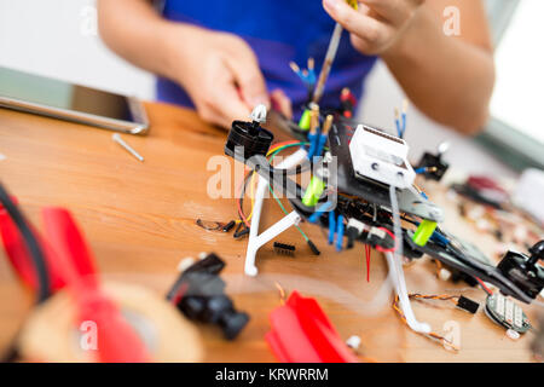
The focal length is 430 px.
Prompt: Depth estimate for the colored wire @ (432,333), please. I need it in centimeters. Leave out the unit.
Response: 26.1

Prompt: Find the real distance, not the image one, between the colored wire @ (432,333) and the green wire @ (273,192). I need it in centimeters. Leave out the unit.
Response: 12.8

Prompt: What's the actual width across the red plastic part @ (305,334)? I need it in centimeters. Leave out the unit.
Response: 3.2

